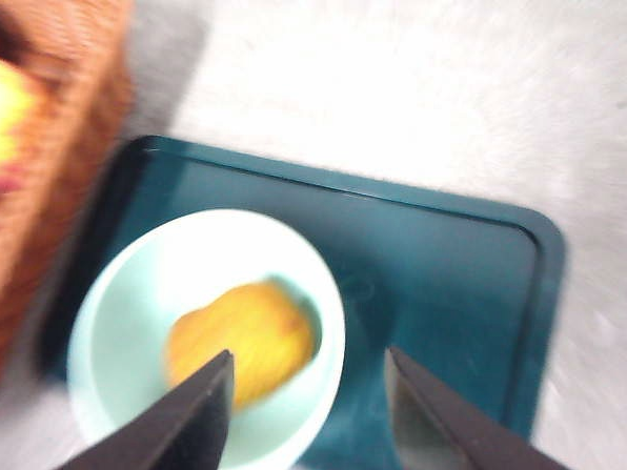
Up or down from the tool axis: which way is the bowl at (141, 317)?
down
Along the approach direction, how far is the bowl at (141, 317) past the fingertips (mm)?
108mm
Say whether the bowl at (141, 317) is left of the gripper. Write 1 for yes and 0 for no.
1
